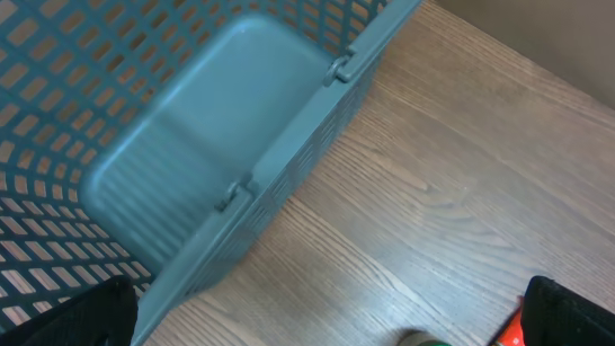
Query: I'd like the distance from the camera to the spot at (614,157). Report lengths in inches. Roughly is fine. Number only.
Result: 19
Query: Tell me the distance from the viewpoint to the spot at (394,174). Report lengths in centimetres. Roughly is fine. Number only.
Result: 49
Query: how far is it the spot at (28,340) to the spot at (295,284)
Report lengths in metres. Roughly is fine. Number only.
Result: 0.41
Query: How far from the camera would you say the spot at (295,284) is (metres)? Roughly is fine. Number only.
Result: 0.46
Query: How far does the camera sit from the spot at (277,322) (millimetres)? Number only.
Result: 450
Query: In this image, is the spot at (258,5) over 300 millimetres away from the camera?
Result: yes
